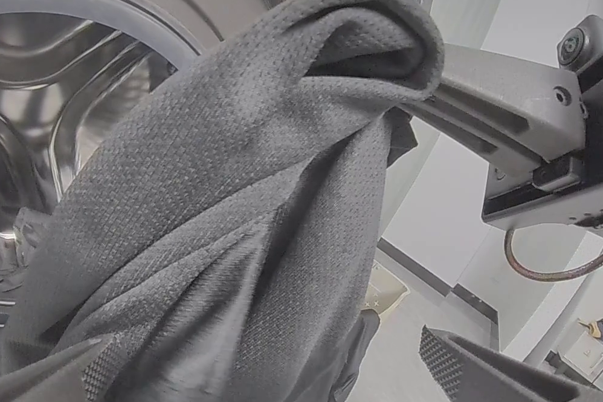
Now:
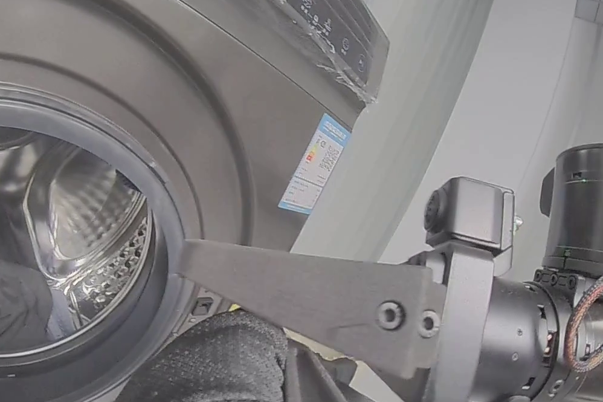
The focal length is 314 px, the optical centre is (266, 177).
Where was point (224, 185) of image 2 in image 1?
hidden
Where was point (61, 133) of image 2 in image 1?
[130, 28]
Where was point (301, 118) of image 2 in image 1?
hidden
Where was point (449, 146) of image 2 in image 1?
hidden
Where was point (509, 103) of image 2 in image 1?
hidden
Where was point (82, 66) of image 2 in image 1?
out of view
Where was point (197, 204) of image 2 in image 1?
hidden
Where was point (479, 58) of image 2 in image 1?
[494, 29]
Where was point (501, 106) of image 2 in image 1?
hidden
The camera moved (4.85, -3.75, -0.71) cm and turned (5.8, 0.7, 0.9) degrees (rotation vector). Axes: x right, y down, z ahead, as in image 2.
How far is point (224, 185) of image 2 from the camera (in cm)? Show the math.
In image 1: hidden, so can't triangulate
Depth ≈ 28.3 cm
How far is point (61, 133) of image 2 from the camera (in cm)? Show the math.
In image 1: (130, 28)
Lens distortion: too large to triangulate
Depth ≈ 17.3 cm
